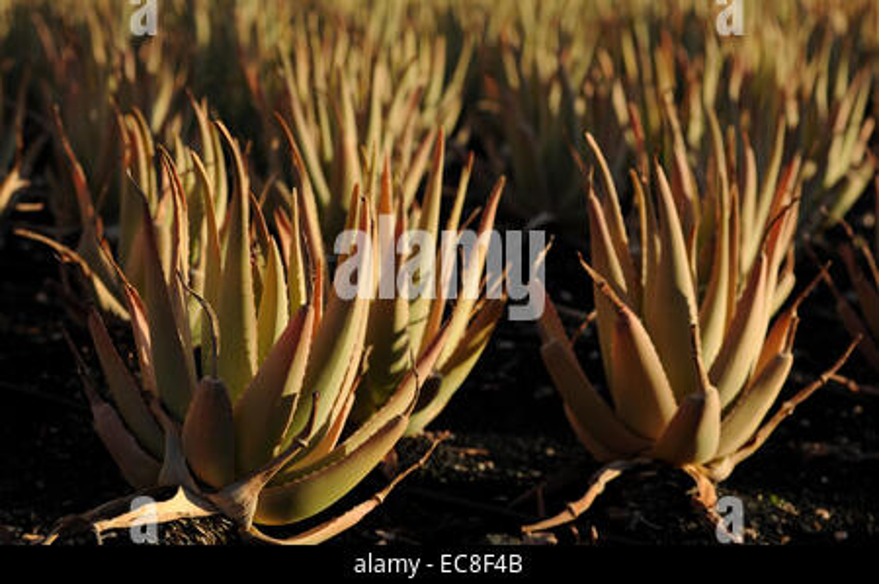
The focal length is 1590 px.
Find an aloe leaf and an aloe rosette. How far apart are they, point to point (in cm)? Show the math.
Aloe leaf: pixel (209, 434), depth ≈ 203.3 cm
Aloe rosette: pixel (682, 325), depth ≈ 225.3 cm
Gap in the image plane ≈ 65.2 cm
Depth gap = 225.3 - 203.3 = 22.0 cm
Straight-line distance = √(gap in the image plane² + depth gap²) = √(65.2² + 22.0²) = 68.8 cm
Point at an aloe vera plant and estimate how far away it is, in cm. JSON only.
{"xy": [278, 344], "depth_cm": 201.9}
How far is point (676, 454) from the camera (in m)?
2.260
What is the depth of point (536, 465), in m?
2.524
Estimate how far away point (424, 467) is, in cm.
249.0
